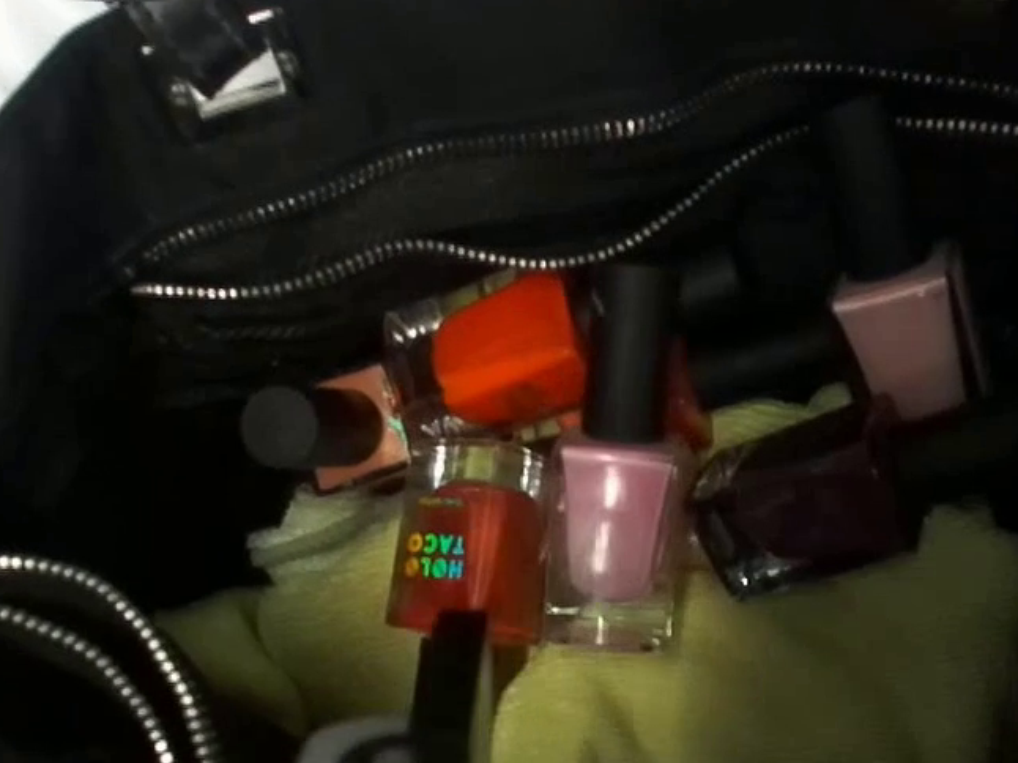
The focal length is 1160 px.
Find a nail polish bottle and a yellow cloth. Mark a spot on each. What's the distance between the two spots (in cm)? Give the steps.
Nail polish bottle: pixel (624, 462), depth ≈ 23.1 cm
Yellow cloth: pixel (820, 722), depth ≈ 24.5 cm
Offset across the image ≈ 6.9 cm
Depth offset = 24.5 - 23.1 = 1.4 cm
Distance = sqrt(offset across the image^2 + depth offset^2) = sqrt(6.9^2 + 1.4^2) = 7.0 cm
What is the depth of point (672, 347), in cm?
23.2
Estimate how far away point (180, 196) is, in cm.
21.7
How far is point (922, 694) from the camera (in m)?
0.25
